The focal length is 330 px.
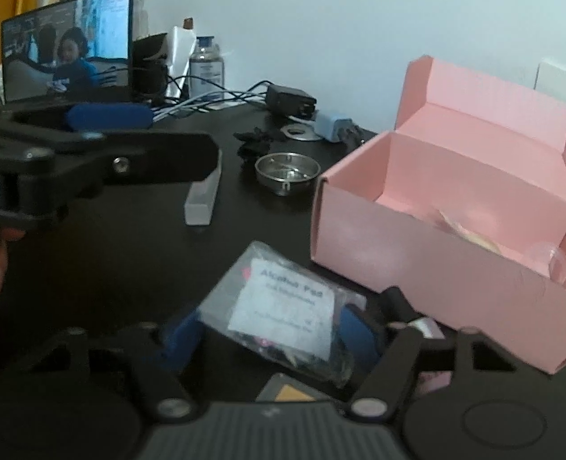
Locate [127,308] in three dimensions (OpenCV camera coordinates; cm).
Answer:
(-8.6, 4.4, 16.6)

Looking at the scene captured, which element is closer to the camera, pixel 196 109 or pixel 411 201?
pixel 411 201

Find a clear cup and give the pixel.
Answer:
[551, 260]

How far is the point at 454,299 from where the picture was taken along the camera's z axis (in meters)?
0.155

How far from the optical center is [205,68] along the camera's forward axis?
0.589 m

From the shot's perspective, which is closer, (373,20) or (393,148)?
(393,148)

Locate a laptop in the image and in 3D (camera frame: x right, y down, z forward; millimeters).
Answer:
(66, 48), at (-428, -366, 483)

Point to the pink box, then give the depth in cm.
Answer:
(446, 267), 15.2 cm

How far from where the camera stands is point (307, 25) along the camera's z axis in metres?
0.454

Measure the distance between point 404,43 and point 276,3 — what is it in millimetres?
245

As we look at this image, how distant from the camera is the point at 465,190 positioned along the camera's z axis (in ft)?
0.772

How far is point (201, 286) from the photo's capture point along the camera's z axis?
7.30 inches

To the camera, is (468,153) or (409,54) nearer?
(468,153)

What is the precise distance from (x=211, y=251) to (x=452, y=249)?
0.144 meters

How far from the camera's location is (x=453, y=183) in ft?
0.789

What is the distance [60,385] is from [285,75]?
0.564 m

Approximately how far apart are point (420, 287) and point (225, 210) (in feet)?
0.501

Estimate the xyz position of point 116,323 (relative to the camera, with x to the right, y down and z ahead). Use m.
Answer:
(-0.089, 0.050, 0.156)

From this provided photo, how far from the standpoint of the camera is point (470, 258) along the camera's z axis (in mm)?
140

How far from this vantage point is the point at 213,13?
57.5 cm
